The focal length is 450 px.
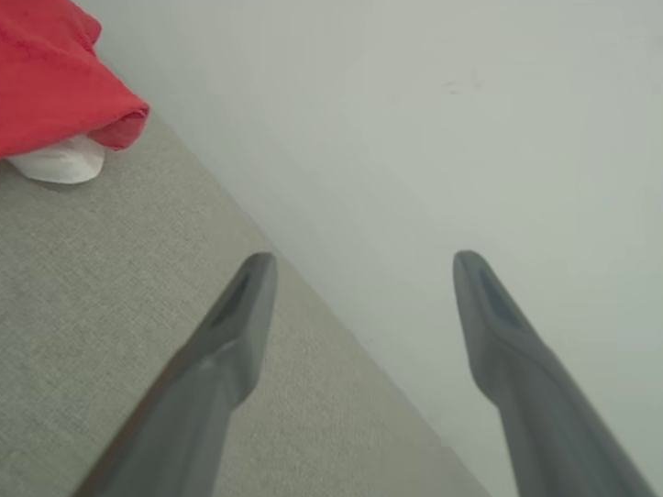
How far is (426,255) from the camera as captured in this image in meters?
0.649

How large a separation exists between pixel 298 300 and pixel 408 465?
0.631ft

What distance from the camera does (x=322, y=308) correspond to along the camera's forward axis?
483 mm

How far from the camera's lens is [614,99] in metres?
0.532

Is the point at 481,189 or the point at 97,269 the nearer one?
the point at 97,269

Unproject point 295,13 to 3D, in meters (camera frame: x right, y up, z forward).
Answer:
(-0.043, 0.280, 0.534)

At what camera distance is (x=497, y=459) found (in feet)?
2.654

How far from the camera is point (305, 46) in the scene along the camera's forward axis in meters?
0.549

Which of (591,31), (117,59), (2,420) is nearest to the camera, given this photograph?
(2,420)

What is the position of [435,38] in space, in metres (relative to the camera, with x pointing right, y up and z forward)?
(0.124, 0.254, 0.526)

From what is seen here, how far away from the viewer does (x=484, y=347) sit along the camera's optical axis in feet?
0.268

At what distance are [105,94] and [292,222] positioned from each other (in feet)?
1.293

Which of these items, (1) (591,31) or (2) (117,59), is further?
(2) (117,59)

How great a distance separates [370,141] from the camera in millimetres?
588

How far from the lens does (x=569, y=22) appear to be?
0.501 m

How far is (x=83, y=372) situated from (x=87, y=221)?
0.097 m

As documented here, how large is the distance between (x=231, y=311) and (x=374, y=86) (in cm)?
52.2

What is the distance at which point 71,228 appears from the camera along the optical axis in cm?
26.7

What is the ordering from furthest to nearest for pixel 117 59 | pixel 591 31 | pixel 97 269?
pixel 117 59 > pixel 591 31 > pixel 97 269

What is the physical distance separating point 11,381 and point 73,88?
0.149m

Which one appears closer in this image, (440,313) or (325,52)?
(325,52)

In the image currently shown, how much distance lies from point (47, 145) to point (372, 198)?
0.433 meters

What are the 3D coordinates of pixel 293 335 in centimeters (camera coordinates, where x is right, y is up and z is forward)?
(-3.2, -7.5, 39.9)
